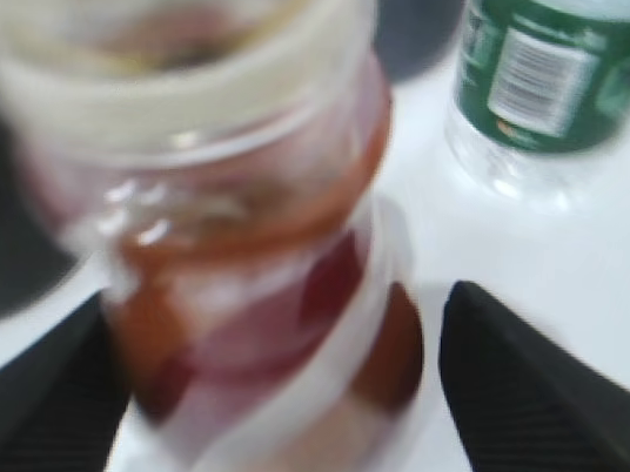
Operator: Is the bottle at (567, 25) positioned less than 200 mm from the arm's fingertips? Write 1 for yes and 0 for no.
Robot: 1
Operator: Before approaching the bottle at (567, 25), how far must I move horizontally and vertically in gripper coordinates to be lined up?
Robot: 70 mm right; 55 mm up
